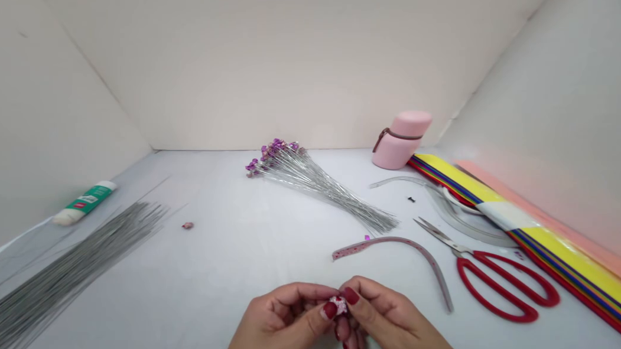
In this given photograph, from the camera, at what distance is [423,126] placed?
0.394m

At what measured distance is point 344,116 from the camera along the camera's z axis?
1.034 m

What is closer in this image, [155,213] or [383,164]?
[155,213]

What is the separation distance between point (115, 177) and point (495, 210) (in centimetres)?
73.9

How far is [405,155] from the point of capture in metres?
0.451

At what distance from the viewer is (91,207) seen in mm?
289

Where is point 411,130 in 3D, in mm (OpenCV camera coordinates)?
(203, -118, 398)

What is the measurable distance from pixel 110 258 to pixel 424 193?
21.34 inches

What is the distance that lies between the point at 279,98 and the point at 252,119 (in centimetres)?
50.2

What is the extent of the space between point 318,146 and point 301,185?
1.344 feet

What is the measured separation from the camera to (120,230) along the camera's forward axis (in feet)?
0.849

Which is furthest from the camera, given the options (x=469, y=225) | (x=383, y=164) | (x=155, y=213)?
(x=383, y=164)

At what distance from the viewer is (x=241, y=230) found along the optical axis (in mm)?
281

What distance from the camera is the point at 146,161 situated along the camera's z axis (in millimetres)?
415

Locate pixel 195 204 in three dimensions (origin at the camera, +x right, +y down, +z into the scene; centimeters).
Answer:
(-21.0, 7.4, 31.3)

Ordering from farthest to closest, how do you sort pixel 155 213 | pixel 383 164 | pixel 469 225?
1. pixel 383 164
2. pixel 469 225
3. pixel 155 213

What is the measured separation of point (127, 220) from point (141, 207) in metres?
0.033

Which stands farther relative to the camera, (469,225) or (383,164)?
(383,164)

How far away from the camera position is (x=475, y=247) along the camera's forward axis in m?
0.305

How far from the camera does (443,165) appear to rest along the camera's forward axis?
0.451m

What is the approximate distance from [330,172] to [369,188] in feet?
0.311

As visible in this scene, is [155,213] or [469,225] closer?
[155,213]

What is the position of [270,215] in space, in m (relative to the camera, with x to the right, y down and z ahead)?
(-0.068, 0.095, 0.309)
